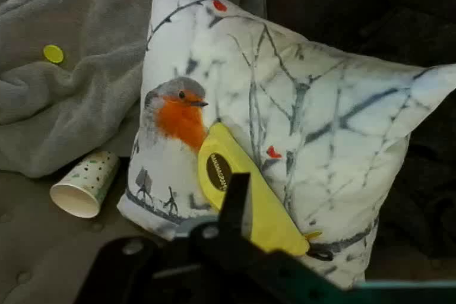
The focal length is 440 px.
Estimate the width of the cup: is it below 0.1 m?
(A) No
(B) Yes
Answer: (B)
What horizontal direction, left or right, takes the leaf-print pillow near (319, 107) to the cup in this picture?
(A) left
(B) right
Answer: (A)
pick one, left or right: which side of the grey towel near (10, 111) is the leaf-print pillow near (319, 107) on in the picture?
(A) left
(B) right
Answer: (B)
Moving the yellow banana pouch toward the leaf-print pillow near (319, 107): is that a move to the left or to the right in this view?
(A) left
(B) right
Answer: (B)
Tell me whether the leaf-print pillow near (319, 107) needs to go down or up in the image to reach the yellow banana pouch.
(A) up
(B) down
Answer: (B)
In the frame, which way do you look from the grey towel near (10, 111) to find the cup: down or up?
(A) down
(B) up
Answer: (A)
